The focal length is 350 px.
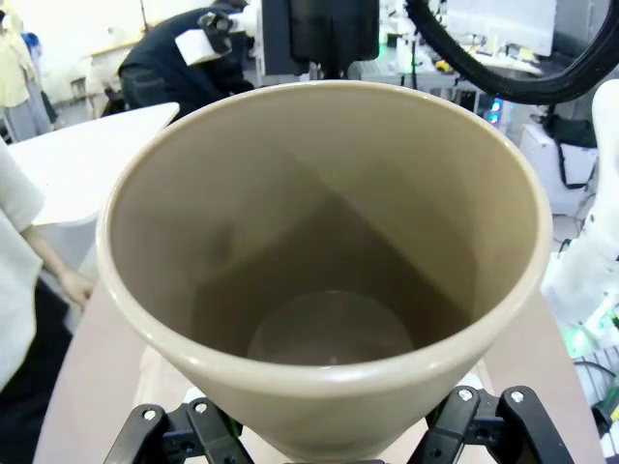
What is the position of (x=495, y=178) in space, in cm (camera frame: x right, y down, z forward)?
(5.0, -1.6, 8.4)

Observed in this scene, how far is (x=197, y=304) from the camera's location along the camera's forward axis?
0.11 meters

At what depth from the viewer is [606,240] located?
15.31 inches

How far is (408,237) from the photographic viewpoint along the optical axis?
0.12m

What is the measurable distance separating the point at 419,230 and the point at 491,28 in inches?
79.12

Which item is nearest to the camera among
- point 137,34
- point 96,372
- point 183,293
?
point 183,293

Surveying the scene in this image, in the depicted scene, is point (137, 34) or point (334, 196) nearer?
point (334, 196)

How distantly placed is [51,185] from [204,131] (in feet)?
2.77

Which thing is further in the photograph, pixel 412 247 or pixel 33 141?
pixel 33 141

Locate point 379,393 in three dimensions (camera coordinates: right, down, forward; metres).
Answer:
(0.010, 0.023, 0.048)

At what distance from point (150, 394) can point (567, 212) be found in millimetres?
2438

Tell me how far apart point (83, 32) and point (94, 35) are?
17.8 cm

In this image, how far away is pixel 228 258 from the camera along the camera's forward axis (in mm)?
126

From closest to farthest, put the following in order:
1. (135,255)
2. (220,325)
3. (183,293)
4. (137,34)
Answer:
1. (135,255)
2. (183,293)
3. (220,325)
4. (137,34)

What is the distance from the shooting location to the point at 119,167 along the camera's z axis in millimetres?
719

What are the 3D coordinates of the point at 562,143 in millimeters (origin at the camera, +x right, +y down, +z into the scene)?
(1371, -512, 1512)

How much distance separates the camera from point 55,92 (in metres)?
3.67

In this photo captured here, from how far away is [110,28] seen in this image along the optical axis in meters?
2.93

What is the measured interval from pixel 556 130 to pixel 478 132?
2.02m

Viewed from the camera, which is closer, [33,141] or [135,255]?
[135,255]

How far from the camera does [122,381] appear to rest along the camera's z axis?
0.32 m

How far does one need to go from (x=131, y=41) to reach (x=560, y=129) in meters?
3.92

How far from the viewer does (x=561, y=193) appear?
1756 mm
